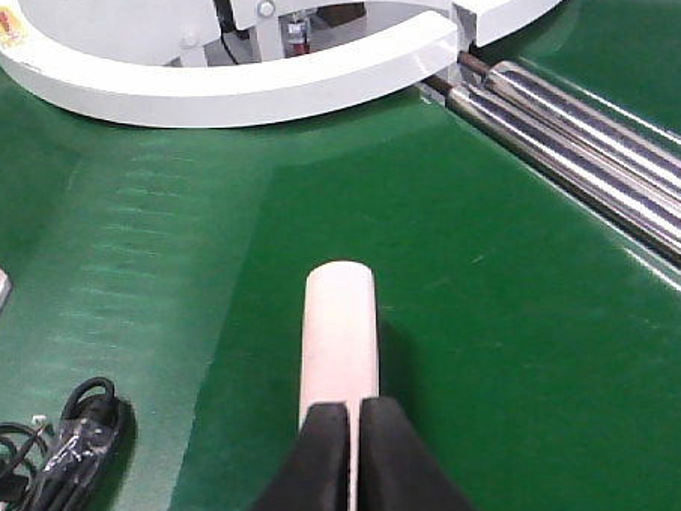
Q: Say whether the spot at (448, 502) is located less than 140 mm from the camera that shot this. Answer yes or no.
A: yes
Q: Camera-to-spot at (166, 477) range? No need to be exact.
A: about 395 mm
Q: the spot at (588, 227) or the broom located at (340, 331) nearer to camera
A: the broom located at (340, 331)
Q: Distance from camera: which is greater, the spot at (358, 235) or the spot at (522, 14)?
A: the spot at (522, 14)
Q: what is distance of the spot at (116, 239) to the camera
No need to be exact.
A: about 530 mm
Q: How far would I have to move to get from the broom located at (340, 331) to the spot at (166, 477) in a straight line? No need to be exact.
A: about 123 mm
